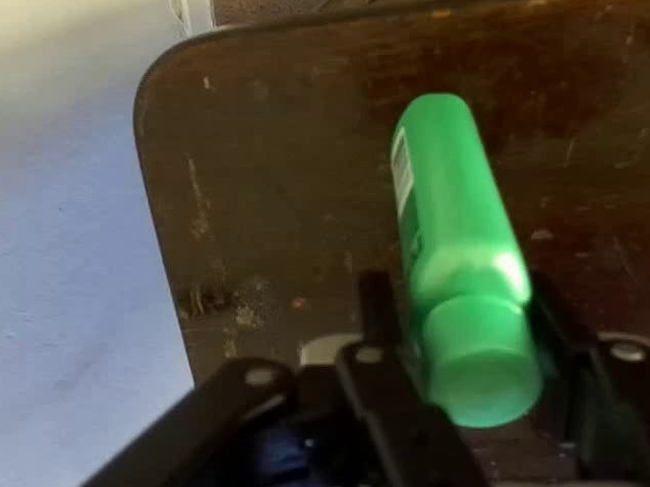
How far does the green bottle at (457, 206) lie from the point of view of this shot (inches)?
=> 6.5 inches
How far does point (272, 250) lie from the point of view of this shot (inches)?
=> 9.6 inches
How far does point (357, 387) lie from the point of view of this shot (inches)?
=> 4.6 inches
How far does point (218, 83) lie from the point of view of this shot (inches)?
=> 8.7 inches
